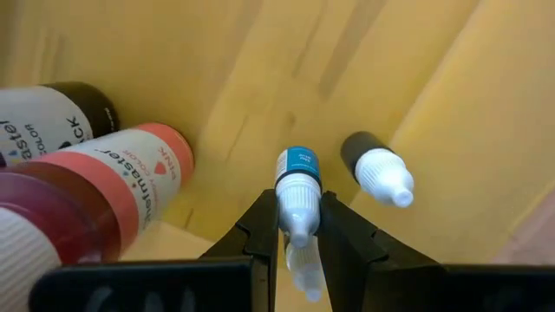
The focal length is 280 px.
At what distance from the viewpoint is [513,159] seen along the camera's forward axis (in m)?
0.135

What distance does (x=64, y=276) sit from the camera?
35mm

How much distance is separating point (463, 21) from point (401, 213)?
92 mm

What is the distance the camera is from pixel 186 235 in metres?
0.149

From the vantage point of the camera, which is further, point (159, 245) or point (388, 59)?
point (159, 245)

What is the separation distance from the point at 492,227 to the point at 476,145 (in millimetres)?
49

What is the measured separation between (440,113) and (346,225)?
0.281 feet

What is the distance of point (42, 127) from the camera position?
0.086 m

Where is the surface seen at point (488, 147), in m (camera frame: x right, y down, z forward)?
(0.100, -0.005, 0.133)

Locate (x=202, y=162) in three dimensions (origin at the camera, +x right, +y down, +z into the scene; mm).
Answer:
(-37, 2, 136)

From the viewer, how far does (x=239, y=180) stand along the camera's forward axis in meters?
0.139

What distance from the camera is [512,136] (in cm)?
13.2

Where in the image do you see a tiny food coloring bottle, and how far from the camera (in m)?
[298,187], 0.095 m

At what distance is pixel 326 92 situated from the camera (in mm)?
125

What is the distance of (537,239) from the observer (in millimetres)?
150

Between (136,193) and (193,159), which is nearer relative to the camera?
(136,193)

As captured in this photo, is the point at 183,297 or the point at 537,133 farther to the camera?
the point at 537,133

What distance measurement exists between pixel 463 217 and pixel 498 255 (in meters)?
0.034
